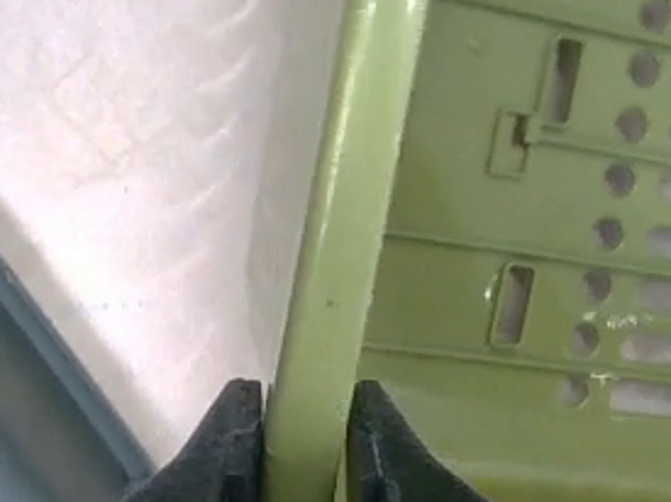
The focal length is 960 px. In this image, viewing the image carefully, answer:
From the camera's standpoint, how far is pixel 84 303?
273mm

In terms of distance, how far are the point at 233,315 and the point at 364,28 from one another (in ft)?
0.597

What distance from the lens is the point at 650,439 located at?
0.303 m

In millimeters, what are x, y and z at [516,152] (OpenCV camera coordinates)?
(52, -28, 281)

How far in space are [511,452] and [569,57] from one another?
0.391 ft

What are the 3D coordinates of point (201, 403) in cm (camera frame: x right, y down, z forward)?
(-4.0, 4.6, 28.5)

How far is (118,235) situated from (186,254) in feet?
0.066

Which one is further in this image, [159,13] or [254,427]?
[159,13]

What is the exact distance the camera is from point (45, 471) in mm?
231

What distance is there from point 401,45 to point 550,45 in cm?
18.0

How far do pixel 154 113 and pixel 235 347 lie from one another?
7.2 centimetres

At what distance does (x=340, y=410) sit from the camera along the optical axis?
114mm

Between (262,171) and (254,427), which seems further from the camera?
(262,171)

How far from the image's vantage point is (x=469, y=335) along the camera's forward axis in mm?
285

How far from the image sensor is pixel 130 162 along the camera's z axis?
10.64 inches

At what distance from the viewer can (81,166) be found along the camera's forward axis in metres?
0.268

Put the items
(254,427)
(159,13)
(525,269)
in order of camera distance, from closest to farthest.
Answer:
1. (254,427)
2. (159,13)
3. (525,269)

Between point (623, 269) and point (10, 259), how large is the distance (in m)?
0.180

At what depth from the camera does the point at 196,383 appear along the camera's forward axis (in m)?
0.283

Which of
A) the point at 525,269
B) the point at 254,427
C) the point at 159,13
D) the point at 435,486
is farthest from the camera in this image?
the point at 525,269

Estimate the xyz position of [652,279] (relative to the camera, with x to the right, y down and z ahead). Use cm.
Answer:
(9.7, 0.9, 29.7)

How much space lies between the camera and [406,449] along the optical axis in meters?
0.109

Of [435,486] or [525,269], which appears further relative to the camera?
[525,269]
